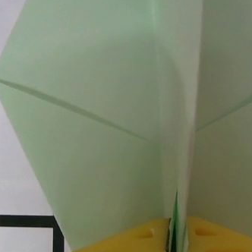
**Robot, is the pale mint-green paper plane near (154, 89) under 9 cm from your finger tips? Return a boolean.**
true

